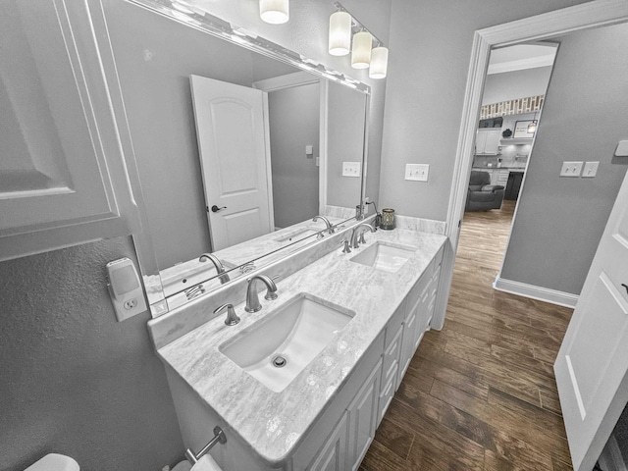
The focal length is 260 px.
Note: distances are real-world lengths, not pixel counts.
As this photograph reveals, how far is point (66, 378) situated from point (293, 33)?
1.39 m

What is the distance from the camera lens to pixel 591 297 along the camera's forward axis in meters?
1.39

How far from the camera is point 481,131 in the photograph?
23.9 feet

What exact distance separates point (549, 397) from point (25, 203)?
7.90ft

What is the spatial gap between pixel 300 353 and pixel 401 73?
1907 mm

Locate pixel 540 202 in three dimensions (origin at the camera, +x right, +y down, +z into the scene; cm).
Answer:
(209, -30, 240)

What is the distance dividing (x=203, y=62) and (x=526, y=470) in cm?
218

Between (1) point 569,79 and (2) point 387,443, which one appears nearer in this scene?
(2) point 387,443

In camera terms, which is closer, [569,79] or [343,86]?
[343,86]

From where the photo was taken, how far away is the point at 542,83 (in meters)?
5.41

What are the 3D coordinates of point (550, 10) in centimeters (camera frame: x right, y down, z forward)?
(127, -121, 139)

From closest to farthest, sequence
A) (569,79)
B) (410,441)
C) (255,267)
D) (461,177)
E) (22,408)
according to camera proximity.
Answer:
(22,408) < (255,267) < (410,441) < (461,177) < (569,79)

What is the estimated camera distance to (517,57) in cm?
457

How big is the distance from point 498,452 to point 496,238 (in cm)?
369

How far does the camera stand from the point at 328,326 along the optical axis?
1088 millimetres

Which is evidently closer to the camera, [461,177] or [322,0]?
[322,0]

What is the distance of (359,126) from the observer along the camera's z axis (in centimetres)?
175

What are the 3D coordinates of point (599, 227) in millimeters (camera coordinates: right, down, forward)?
(2419, -71, 2197)

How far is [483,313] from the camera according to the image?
2.36 meters

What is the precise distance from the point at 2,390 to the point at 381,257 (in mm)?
1737

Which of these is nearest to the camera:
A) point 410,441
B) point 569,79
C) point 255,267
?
point 255,267

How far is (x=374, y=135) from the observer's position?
1905 mm

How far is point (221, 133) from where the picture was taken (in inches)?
37.3
